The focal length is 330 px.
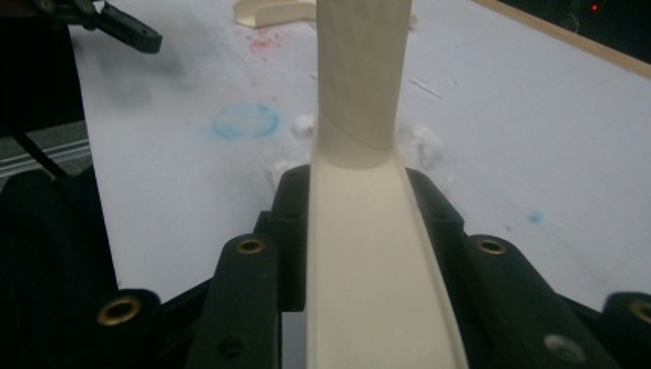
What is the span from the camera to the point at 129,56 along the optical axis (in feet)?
1.026

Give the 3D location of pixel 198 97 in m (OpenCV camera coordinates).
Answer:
(-0.103, -0.072, 0.273)

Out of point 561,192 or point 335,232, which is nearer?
point 335,232

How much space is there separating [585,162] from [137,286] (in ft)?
1.007

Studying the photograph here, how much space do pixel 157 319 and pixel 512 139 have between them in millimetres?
274

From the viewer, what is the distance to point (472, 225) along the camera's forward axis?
0.201 metres

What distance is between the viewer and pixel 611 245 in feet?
0.645

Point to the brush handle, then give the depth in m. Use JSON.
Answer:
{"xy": [361, 116], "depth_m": 0.098}

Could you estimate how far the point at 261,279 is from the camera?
6.3cm

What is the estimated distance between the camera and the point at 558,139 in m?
0.263

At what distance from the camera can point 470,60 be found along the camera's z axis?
0.346 meters

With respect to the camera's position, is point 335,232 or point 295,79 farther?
point 295,79

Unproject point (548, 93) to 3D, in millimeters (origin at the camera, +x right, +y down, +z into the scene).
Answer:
(211, -87, 311)

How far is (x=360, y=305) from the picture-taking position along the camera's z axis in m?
0.066

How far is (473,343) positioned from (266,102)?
0.804 feet

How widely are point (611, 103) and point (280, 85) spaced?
0.998 ft

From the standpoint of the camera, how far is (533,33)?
406 mm

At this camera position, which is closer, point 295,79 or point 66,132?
point 295,79
